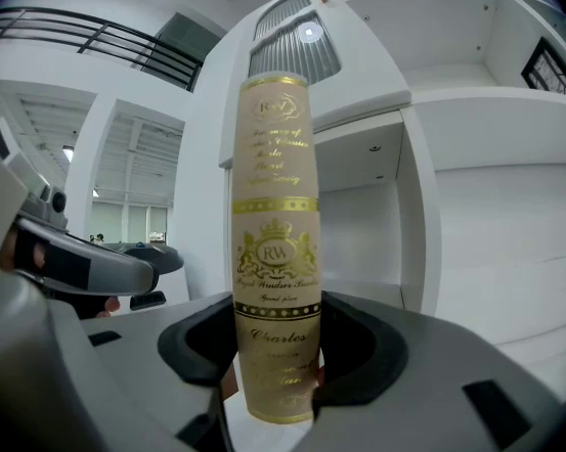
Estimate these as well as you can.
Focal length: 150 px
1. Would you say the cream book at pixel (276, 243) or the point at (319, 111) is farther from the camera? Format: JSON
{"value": "point at (319, 111)"}
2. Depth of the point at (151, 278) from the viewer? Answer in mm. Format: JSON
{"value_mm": 87}
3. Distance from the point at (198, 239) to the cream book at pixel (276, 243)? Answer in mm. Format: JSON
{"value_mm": 1001}
